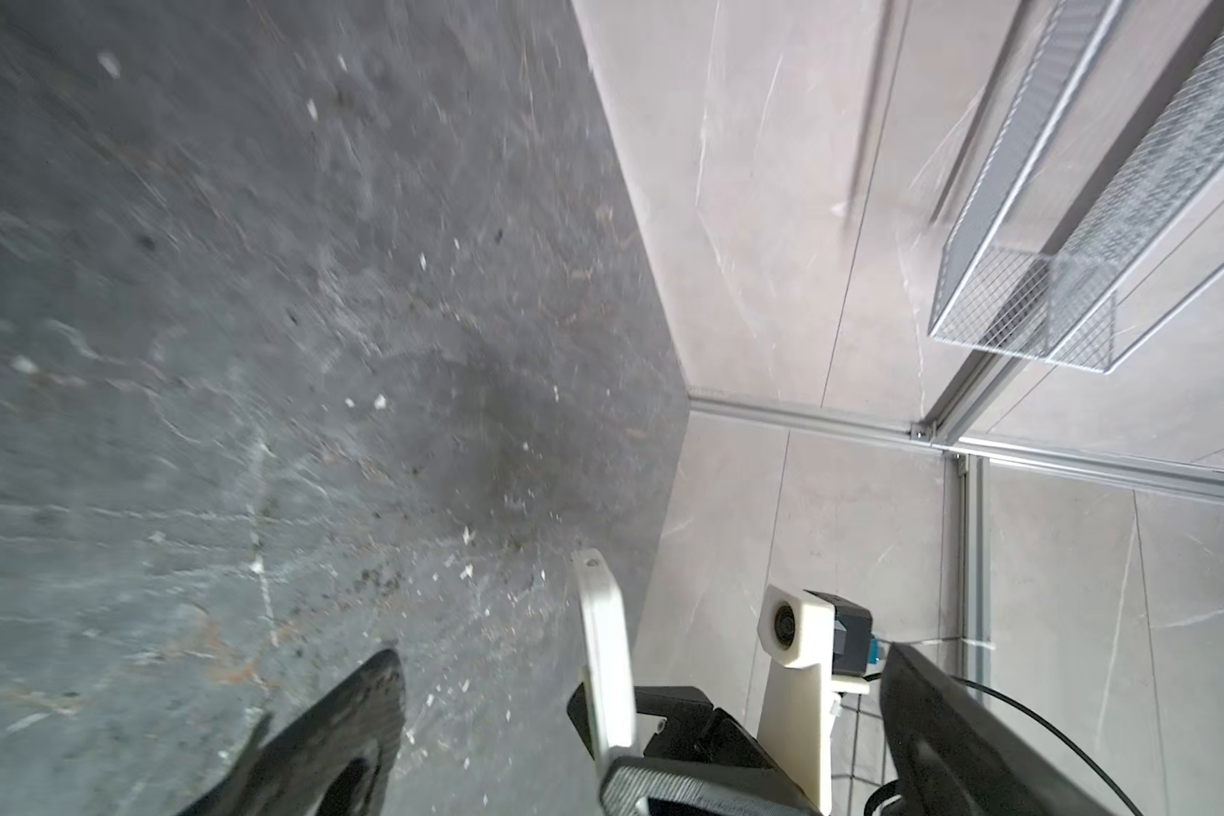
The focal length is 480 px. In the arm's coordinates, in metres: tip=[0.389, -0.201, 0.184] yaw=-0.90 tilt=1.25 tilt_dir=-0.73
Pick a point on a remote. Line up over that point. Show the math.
Remote: pixel (605, 652)
Going straight down, the gripper lands at: (104, 530)
Error right in the picture ≈ 0.065 m
Error up in the picture ≈ -0.060 m
Picture right, in the arm's axes = (cos(yaw), sin(yaw)) = (cos(-0.90), sin(-0.90)) = (0.622, -0.783)
Picture up, in the arm's axes = (-sin(yaw), cos(yaw)) = (0.783, 0.622)
Move = error right * picture right + error up * picture up = 0.065 * (0.622, -0.783) + (-0.060) * (0.783, 0.622) = (-0.007, -0.088) m
New position = tip + move = (0.389, -0.201) + (-0.007, -0.088) = (0.382, -0.289) m
Length of the move = sqrt((-0.007)^2 + (-0.088)^2) = 0.088 m
Lined up before the move (within 0.02 m)? 0.088 >= 0.02, so no
